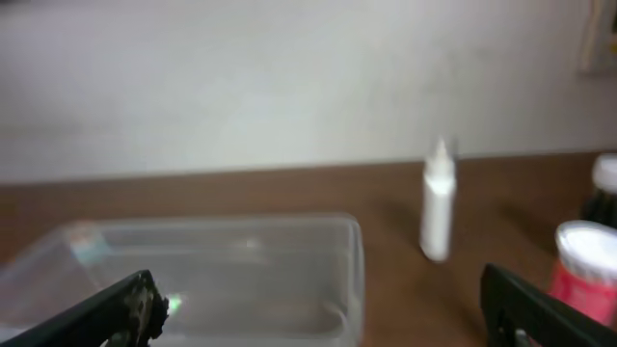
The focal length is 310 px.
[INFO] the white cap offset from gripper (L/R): right by 14 cm
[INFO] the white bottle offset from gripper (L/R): right by 14 cm
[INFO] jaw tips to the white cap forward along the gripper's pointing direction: 5 cm
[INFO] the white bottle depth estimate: 32 cm
